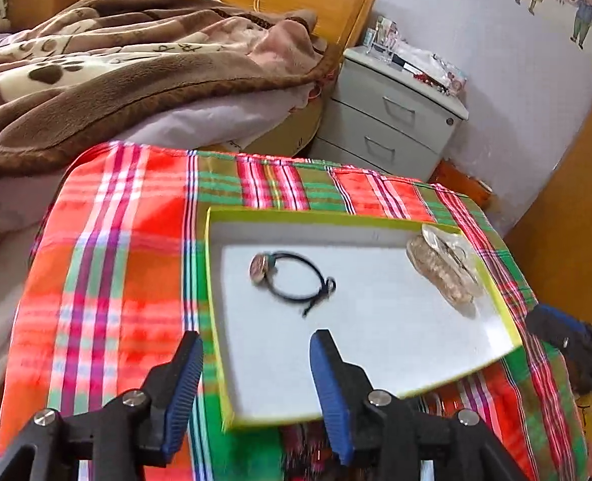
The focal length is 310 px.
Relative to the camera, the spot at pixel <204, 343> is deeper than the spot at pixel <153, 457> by 12.7 cm.
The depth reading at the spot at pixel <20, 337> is 13.2 cm.
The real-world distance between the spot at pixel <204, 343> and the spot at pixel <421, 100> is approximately 87.0 cm.
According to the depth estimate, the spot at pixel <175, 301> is 19.4 cm from the camera.
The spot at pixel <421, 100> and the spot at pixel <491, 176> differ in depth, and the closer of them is the spot at pixel <421, 100>.
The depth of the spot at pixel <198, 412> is 15.0 cm.
